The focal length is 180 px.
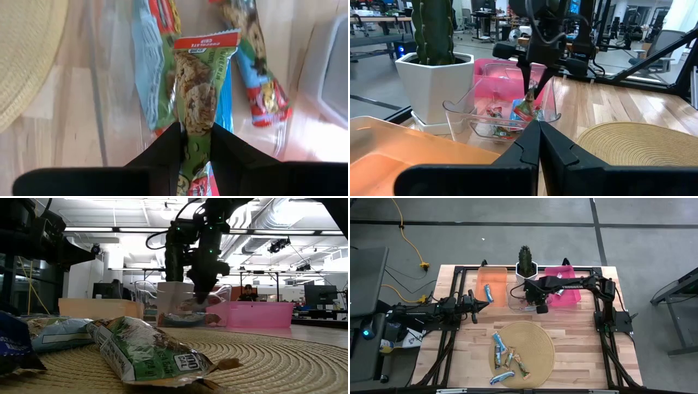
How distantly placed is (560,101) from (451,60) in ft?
1.092

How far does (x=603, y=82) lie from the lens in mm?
718

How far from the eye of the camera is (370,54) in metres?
3.125

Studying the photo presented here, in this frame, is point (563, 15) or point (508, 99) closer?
point (563, 15)

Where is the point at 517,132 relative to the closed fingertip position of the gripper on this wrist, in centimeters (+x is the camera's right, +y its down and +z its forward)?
(-2.5, 4.5, 23.1)

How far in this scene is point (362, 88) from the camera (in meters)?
2.337

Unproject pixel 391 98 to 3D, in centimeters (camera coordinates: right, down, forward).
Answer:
(-167.6, -2.5, 219.1)

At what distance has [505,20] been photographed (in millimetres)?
4943

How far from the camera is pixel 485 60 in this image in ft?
2.122

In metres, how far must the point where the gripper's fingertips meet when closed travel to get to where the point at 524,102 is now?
0.248

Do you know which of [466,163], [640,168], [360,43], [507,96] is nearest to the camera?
[640,168]

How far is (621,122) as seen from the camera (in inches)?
17.66

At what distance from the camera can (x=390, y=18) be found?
2464mm

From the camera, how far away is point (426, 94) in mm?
307

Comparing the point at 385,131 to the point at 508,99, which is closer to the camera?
the point at 385,131

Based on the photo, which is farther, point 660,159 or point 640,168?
point 660,159

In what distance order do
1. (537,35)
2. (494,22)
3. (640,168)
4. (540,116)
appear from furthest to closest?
(494,22), (540,116), (537,35), (640,168)

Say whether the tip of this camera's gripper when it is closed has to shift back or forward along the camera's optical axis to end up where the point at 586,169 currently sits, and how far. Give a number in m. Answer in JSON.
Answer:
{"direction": "back", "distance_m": 0.065}

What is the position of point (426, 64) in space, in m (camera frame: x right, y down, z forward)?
(-0.180, -0.063, 0.319)

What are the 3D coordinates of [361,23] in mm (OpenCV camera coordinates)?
(-2168, -1012, 2313)

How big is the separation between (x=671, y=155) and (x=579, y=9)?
0.475 meters

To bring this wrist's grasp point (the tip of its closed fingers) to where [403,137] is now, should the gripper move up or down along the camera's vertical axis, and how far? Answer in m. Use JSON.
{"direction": "down", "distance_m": 0.039}

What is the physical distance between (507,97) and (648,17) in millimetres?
4762

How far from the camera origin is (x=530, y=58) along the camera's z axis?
0.981ft

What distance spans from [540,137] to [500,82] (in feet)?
1.353

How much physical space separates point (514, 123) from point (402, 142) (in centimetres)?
17.7

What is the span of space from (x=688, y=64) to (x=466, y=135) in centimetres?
76.0
